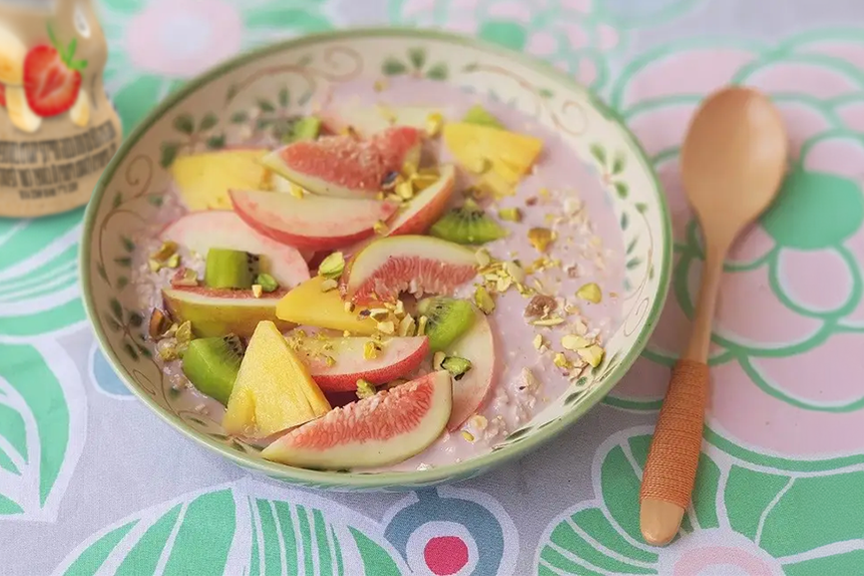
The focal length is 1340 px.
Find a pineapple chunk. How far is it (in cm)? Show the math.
Position in the image: (271, 388)
Edge pixels: (264, 436), (278, 329)
Span in the image = sqrt((278 - 264)^2 + (436 - 329)^2) = 108 px
Actual span: about 3.4 cm
Distance = focal length * actual span / span in the image = 1340 * 3.4 / 108 = 42.2 cm
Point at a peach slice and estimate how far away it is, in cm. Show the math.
Position in the image: (370, 427)
Edge pixels: (268, 459), (450, 401)
Span in the image = sqrt((450 - 268)^2 + (459 - 401)^2) = 191 px
Actual span: about 6.0 cm
Distance = focal length * actual span / span in the image = 1340 * 6.0 / 191 = 42.1 cm
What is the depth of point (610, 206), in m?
0.485
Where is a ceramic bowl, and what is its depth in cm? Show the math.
Position in the image: (295, 84)
Edge pixels: (84, 224), (662, 204)
Span in the image = sqrt((662 - 84)^2 + (224 - 204)^2) = 578 px
Actual span: about 21.1 cm
Distance = focal length * actual span / span in the image = 1340 * 21.1 / 578 = 48.9 cm
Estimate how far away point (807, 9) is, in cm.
57.2
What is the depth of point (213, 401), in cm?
43.8
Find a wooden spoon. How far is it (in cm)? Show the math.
Position in the image: (720, 207)
Edge pixels: (656, 542), (748, 91)
Span in the image = sqrt((748 - 656)^2 + (542 - 91)^2) = 460 px
Actual span: about 17.0 cm
Distance = focal length * actual span / span in the image = 1340 * 17.0 / 460 = 49.5 cm
